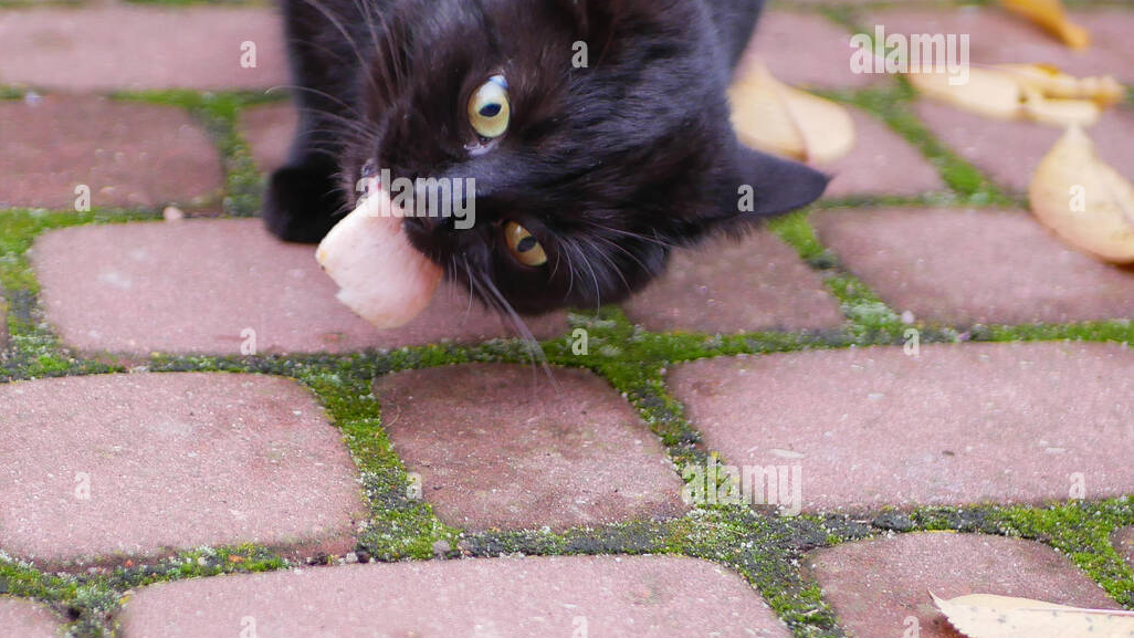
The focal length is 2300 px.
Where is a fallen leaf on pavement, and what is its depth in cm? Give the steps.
Location: (1024, 92)
Edge pixels: (912, 83), (1121, 97)
Size in pixels = √((1121 − 912)² + (97 − 83)²) = 209 px
Real size ≈ 8.1 cm
Depth = focal length × real size / size in pixels = 2300 × 8.1 / 209 = 89.1 cm
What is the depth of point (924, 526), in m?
0.626
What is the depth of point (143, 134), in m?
0.793
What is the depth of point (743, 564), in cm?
60.6
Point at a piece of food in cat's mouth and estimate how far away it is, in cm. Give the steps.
Location: (377, 263)
Edge pixels: (354, 209), (405, 323)
Size in pixels = √((405 − 354)² + (323 − 209)²) = 125 px
Real size ≈ 3.6 cm
Depth = focal length × real size / size in pixels = 2300 × 3.6 / 125 = 66.2 cm
